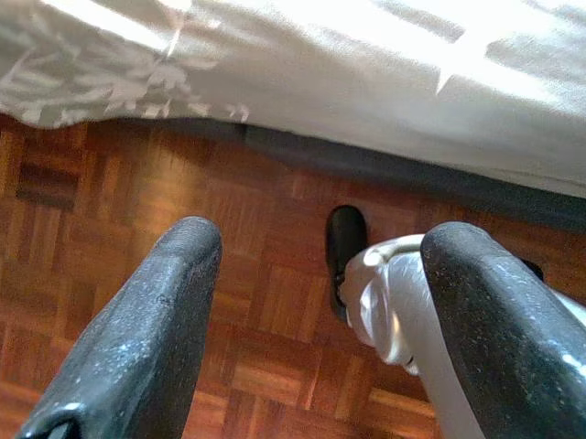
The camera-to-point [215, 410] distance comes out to 747 millimeters.
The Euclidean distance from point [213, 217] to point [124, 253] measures 199 millimeters.
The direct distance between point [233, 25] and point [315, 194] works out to 488 millimeters.
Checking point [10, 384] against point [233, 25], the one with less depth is point [233, 25].
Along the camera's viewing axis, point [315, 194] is 692 millimeters out.
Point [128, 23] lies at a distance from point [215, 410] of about 734 millimeters.
